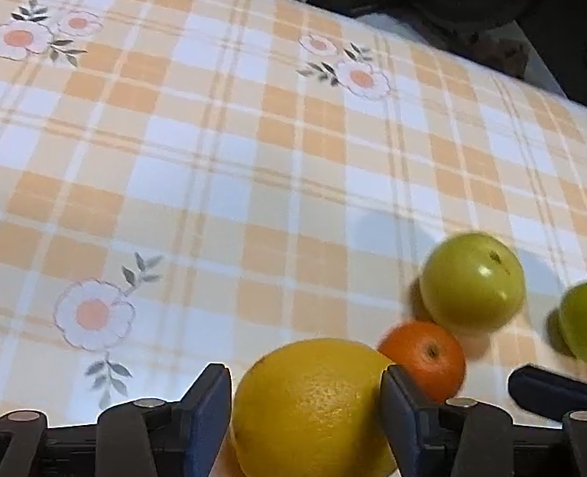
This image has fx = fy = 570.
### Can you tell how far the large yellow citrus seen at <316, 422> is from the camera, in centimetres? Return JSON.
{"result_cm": 14.7}

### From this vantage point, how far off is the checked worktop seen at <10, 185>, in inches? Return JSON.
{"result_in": 9.0}

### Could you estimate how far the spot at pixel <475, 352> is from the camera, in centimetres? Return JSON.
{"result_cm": 25.6}

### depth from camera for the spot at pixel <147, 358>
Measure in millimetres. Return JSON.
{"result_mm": 207}

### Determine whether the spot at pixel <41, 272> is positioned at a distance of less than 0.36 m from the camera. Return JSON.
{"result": true}

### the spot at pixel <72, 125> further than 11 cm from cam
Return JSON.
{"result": true}

